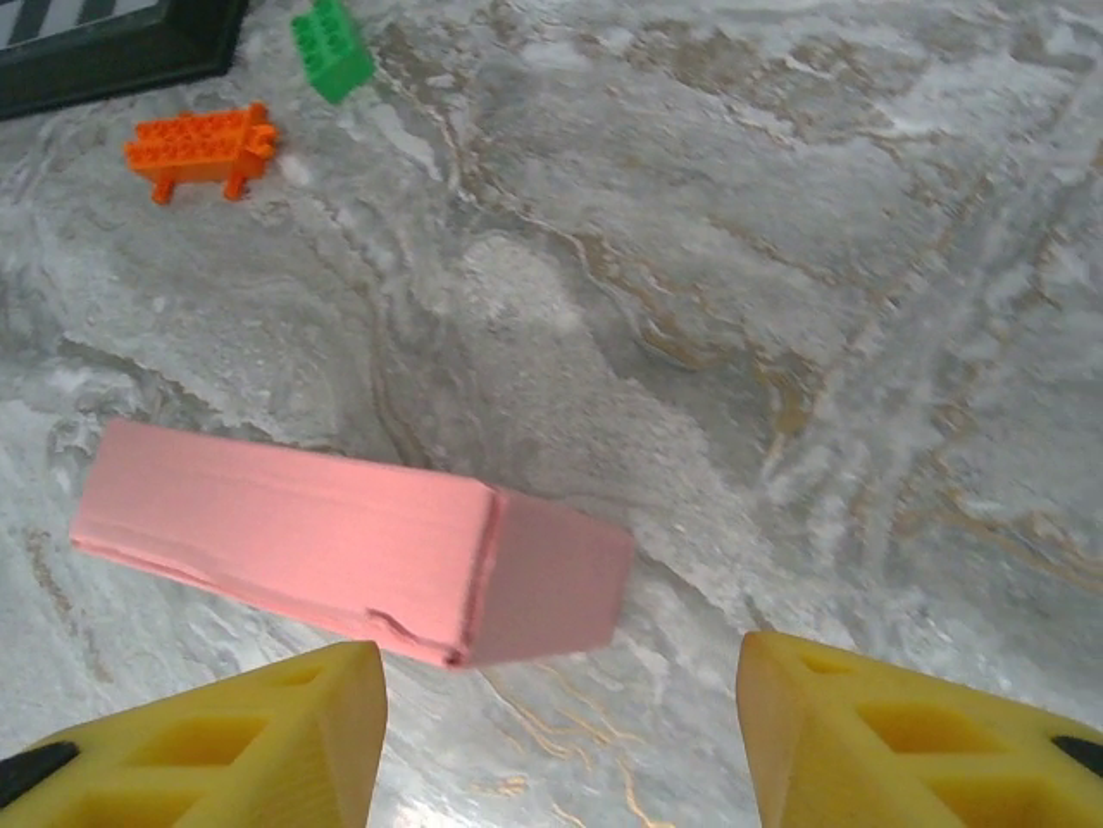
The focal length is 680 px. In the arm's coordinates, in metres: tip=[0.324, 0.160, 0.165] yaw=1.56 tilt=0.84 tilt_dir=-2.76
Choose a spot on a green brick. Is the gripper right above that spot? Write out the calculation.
Green brick: at (338, 64)
Where the gripper would land: (739, 647)
Error right in the image ≈ -0.171 m
Error up in the image ≈ 0.292 m
Image right, in the arm's axes = (cos(yaw), sin(yaw)) = (cos(1.56), sin(1.56)) = (0.011, 1.000)
Image up, in the arm's axes = (-sin(yaw), cos(yaw)) = (-1.000, 0.011)
Move = error right × image right + error up × image up = -0.171 × (0.011, 1.000) + 0.292 × (-1.000, 0.011) = (-0.294, -0.168) m
Target = tip + move = (0.324, 0.160) + (-0.294, -0.168) = (0.030, -0.008) m
Length of the move = √((-0.294)² + (-0.168)²) = 0.339 m
Lined up (within 0.02 m)? 0.339 ≥ 0.02, so no
